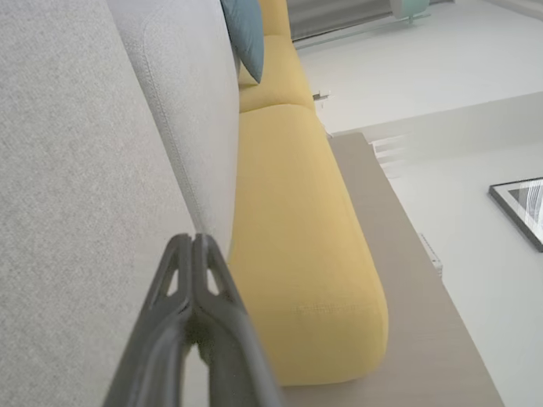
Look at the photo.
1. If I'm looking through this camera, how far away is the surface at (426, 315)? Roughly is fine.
Somewhere near 114 cm.
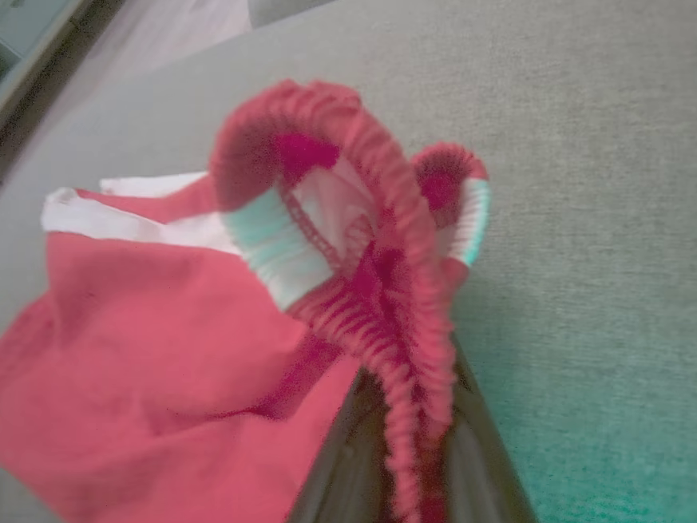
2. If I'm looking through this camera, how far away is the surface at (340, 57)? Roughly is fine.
Somewhere near 25 cm.
